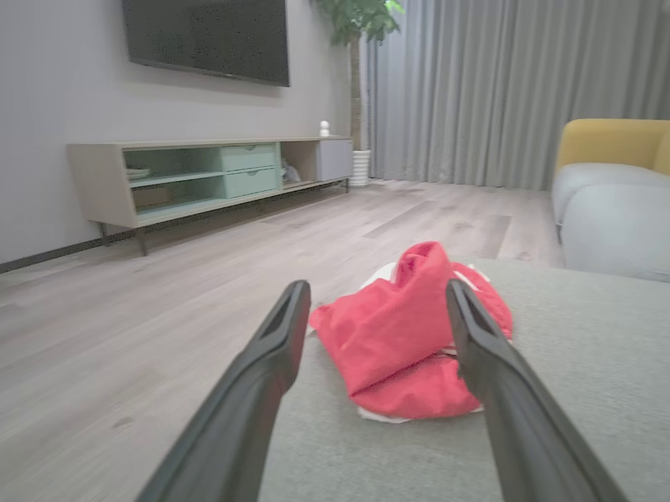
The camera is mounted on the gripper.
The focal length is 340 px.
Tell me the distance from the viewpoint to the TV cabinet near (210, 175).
Somewhere near 195.6 centimeters.

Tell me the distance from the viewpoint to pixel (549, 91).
Somewhere near 304.2 centimeters.

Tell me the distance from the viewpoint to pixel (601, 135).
Somewhere near 222.8 centimeters.

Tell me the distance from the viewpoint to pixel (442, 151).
Somewhere near 372.0 centimeters.

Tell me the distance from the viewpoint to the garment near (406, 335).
Somewhere near 23.6 centimeters.

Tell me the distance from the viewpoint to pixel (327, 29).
Somewhere near 315.3 centimeters.

